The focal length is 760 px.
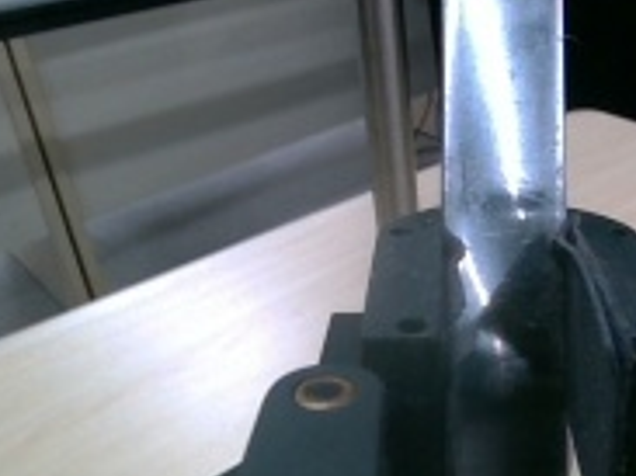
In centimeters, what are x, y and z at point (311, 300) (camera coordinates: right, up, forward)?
(-0.3, -4.1, 50.7)

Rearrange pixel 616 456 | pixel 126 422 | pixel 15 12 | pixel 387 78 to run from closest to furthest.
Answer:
pixel 616 456
pixel 387 78
pixel 126 422
pixel 15 12

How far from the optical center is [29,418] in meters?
0.444

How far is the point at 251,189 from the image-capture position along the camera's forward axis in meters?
2.167

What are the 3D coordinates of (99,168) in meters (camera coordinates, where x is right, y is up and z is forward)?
(-0.410, 0.133, 1.517)

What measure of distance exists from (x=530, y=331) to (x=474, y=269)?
1.0 centimetres

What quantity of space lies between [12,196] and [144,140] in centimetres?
26.1

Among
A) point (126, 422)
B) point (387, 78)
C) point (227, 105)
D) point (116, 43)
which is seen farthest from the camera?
point (227, 105)

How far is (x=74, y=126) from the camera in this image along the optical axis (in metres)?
1.462

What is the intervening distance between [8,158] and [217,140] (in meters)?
0.410

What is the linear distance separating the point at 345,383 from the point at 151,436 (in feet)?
1.213

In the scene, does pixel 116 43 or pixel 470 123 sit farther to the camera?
pixel 116 43

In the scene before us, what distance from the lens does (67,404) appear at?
451 millimetres

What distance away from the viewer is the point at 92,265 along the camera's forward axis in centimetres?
159.5

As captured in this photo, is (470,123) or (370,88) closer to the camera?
(470,123)

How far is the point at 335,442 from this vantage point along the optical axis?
64mm

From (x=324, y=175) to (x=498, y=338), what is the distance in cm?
211.3

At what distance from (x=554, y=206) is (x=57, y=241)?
59.52 inches

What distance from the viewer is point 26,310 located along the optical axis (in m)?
1.730

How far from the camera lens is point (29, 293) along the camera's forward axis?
5.892 feet

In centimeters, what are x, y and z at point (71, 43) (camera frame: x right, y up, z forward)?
(-42.7, 34.4, 140.2)

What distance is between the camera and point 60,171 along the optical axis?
4.818 feet

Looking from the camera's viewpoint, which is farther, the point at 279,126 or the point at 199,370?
the point at 279,126
